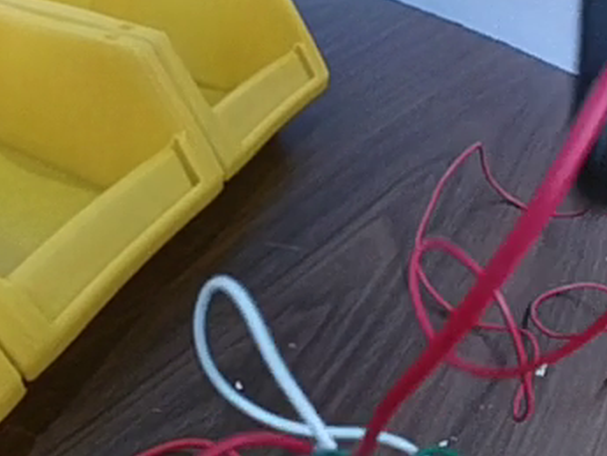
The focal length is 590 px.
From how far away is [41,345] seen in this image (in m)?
0.16

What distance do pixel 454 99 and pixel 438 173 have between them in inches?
4.09

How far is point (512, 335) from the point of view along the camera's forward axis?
0.789ft

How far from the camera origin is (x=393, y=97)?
0.39 metres

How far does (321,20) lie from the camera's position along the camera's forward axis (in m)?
0.48

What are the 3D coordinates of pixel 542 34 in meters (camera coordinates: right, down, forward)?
(0.248, -0.195, 0.553)

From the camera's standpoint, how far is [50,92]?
24.6cm

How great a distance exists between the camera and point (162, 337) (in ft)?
0.70

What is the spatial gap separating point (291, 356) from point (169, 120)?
103mm

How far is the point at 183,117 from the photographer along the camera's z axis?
0.23 m

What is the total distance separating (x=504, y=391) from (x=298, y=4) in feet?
1.32

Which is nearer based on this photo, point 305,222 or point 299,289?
point 299,289

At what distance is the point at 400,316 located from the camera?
24.1cm

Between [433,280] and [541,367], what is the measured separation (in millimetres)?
62

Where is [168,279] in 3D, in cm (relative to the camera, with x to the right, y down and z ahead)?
(-5.5, 2.1, 23.6)

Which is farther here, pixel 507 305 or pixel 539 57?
pixel 539 57

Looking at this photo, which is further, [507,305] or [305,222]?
[305,222]

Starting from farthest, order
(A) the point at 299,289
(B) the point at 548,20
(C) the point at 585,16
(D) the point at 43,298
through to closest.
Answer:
(B) the point at 548,20
(A) the point at 299,289
(D) the point at 43,298
(C) the point at 585,16

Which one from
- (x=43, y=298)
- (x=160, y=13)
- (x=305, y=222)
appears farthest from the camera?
(x=160, y=13)

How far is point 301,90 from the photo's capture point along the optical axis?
306 mm

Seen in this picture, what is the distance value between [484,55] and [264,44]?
24.7 cm

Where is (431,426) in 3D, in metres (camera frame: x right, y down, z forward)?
(0.047, 0.071, 0.202)

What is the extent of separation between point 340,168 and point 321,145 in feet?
0.07
